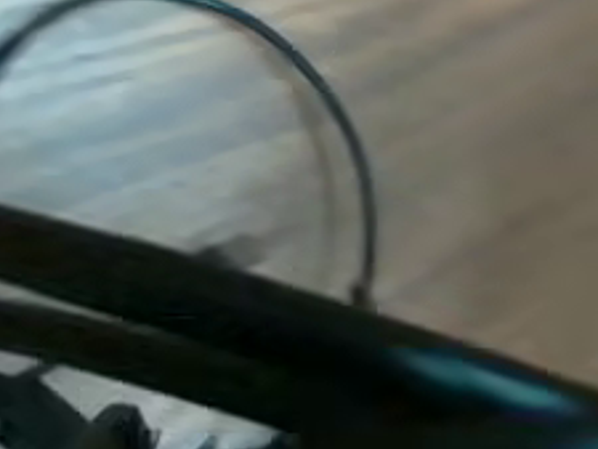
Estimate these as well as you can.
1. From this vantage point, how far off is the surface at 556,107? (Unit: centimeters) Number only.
39.4
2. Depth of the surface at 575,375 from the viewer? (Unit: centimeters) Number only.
40.8
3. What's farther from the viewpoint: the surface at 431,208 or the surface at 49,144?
surface at 431,208
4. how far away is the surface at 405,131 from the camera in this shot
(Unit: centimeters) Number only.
36.8
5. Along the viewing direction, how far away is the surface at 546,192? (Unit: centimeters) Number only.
39.6
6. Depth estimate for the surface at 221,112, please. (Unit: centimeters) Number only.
34.0
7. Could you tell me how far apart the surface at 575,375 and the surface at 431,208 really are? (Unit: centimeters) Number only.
10.9
